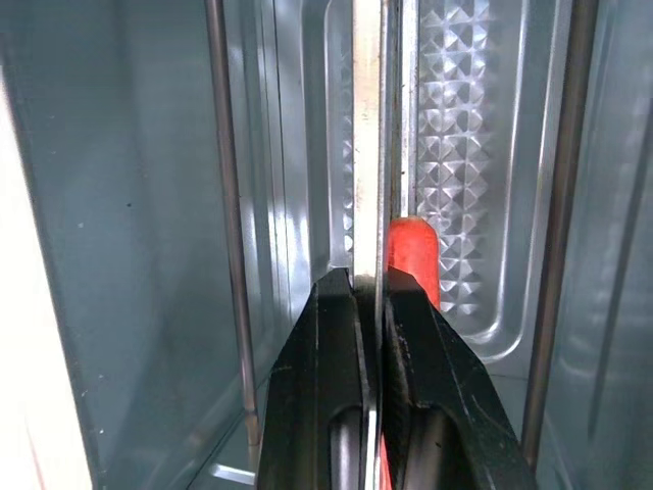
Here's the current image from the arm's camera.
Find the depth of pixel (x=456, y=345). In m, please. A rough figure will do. 0.07 meters
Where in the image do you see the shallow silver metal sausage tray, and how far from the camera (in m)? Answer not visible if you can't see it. (x=453, y=153), 0.29 meters
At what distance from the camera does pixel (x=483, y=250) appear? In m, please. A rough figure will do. 0.28 meters
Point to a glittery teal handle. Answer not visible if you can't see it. not visible
